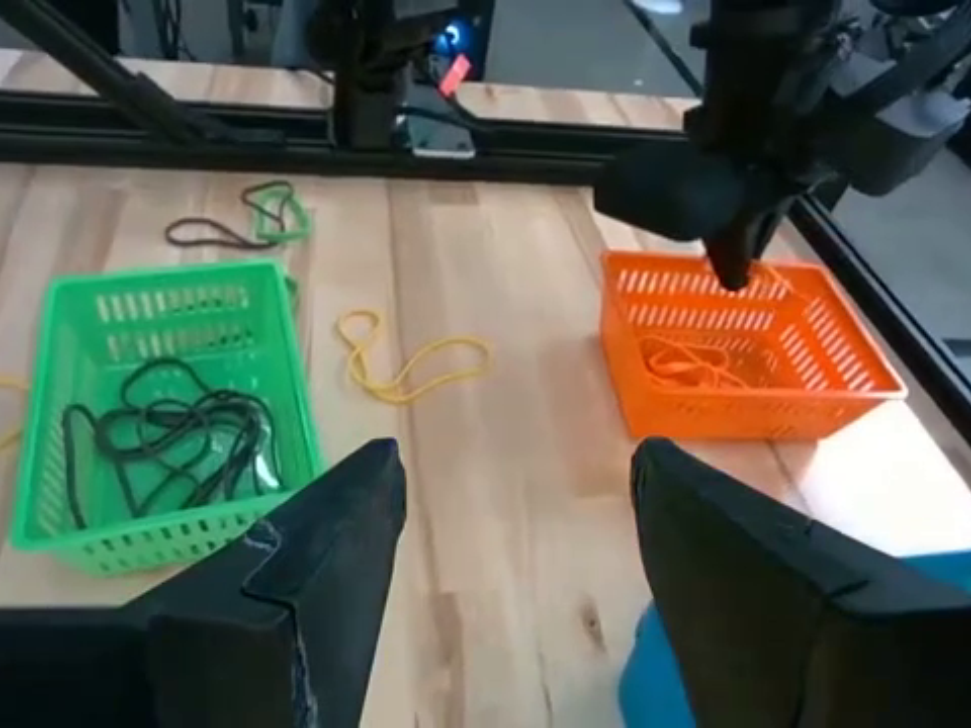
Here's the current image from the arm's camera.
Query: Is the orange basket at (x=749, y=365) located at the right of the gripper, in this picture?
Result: Yes
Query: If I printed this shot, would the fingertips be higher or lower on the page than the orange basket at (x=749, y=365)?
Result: Lower
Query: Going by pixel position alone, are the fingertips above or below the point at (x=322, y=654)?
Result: Above
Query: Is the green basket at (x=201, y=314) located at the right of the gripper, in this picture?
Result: No
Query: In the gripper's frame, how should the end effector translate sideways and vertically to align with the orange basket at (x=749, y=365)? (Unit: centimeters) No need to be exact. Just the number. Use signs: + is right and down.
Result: [17, 10]
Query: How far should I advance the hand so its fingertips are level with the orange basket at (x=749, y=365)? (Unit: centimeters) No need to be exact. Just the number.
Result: 31
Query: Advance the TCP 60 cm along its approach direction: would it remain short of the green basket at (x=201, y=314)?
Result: No
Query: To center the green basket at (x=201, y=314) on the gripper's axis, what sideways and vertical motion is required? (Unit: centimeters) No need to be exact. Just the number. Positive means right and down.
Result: [-16, 5]
